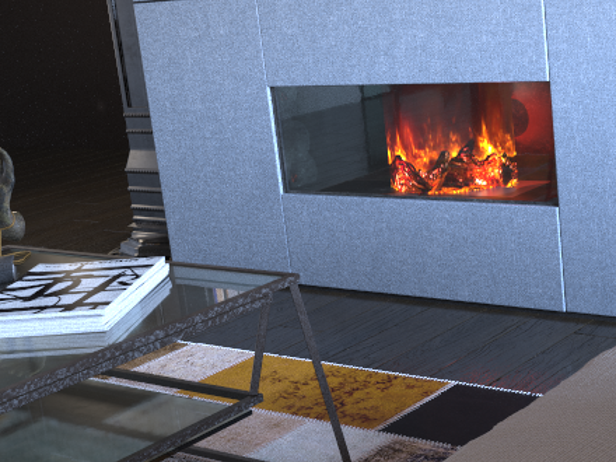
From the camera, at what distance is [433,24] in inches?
118

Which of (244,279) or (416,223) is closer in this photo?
(244,279)

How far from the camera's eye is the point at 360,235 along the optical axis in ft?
10.9

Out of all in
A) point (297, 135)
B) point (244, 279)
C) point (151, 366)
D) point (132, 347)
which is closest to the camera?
point (132, 347)

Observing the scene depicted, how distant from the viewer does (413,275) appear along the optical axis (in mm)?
3226

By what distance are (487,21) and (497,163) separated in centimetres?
34

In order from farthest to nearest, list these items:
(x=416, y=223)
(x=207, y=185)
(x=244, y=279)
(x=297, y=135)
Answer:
(x=207, y=185), (x=297, y=135), (x=416, y=223), (x=244, y=279)

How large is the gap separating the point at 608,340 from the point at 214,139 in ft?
4.46

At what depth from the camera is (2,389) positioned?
5.27 ft

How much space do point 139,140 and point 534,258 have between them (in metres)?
1.58

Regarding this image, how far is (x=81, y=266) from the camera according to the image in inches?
83.0

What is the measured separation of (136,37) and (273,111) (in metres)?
0.74

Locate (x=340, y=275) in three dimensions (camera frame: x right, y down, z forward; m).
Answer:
(0.09, 0.12, 3.39)

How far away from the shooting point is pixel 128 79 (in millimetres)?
4041

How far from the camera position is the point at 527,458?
1.25m

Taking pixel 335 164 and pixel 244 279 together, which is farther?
pixel 335 164

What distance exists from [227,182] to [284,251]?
27 centimetres

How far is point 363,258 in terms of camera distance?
333 centimetres

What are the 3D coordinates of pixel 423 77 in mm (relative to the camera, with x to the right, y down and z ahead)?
(285, -378, 3058)

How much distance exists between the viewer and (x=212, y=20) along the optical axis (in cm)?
348

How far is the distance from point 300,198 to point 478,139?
0.61 metres

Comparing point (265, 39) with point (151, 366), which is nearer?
point (151, 366)

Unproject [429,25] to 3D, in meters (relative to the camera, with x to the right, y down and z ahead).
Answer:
(0.29, -0.50, 3.01)
